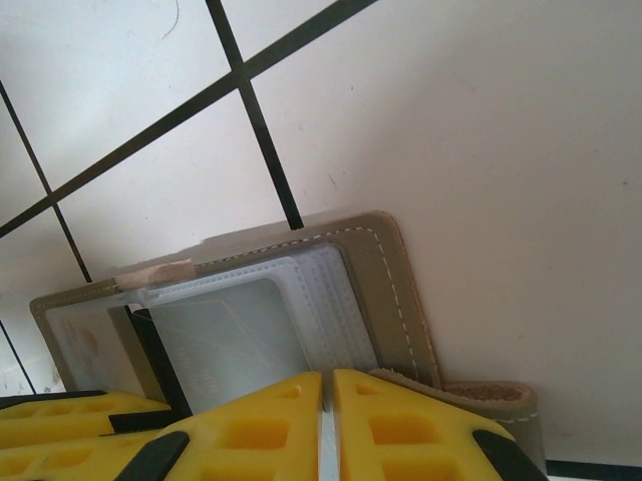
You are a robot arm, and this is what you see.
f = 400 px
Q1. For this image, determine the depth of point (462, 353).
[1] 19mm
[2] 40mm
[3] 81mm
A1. [3] 81mm

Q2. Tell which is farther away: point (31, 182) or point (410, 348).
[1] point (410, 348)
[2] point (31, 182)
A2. [2] point (31, 182)

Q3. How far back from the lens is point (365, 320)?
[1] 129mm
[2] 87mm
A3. [2] 87mm

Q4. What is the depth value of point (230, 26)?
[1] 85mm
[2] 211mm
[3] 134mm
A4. [1] 85mm

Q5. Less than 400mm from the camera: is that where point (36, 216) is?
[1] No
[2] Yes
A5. [2] Yes

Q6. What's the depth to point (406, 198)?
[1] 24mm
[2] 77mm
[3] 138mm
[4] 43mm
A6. [2] 77mm

